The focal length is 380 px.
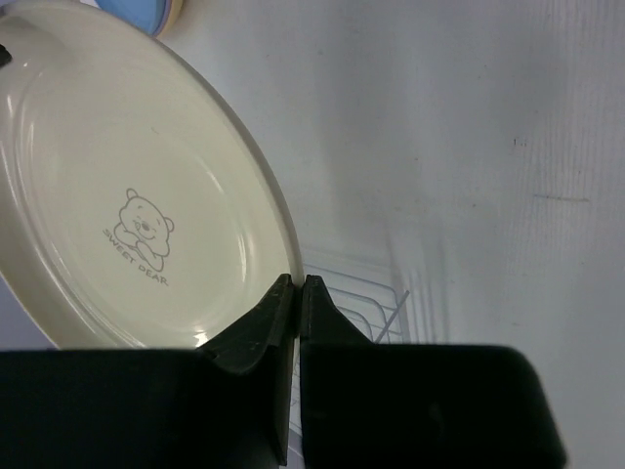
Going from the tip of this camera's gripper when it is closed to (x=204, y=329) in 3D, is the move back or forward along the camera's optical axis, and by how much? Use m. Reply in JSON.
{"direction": "forward", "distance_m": 0.033}

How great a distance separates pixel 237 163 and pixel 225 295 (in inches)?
2.50

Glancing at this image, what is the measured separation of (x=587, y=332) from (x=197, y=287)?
0.875ft

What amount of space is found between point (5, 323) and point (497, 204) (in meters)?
0.65

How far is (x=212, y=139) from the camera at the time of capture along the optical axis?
0.13 m

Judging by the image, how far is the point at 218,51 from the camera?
384 mm

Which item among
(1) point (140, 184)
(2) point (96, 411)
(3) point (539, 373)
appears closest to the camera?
(2) point (96, 411)

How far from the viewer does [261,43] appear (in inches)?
13.49

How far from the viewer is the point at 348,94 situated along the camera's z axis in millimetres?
307

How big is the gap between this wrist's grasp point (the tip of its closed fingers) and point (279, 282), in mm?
20

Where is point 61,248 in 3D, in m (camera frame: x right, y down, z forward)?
(-0.135, 0.005, 0.200)

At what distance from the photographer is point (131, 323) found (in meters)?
0.20

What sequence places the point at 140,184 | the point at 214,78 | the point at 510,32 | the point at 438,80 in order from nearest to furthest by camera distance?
the point at 140,184 < the point at 510,32 < the point at 438,80 < the point at 214,78

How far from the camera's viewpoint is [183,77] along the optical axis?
121 mm

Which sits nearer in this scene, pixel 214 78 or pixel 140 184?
pixel 140 184

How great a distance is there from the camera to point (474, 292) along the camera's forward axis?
1.030 ft

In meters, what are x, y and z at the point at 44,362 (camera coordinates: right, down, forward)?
(-0.024, 0.011, 0.033)

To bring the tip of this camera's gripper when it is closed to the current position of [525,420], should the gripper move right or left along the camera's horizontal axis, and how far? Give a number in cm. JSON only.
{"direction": "right", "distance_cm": 2.3}

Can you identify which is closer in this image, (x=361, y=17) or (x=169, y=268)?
(x=169, y=268)

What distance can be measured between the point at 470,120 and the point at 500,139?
2.3 centimetres

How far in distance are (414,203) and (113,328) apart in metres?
0.23

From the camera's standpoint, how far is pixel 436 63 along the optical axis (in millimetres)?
252

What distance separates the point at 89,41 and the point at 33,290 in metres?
0.14

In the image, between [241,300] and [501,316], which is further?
[501,316]

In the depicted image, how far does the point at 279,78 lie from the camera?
34.7 centimetres

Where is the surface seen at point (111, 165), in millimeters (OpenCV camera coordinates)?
(-88, -32, 164)

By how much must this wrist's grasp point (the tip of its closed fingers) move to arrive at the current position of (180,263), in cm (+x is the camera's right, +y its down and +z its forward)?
(-5.5, -0.6, 2.2)
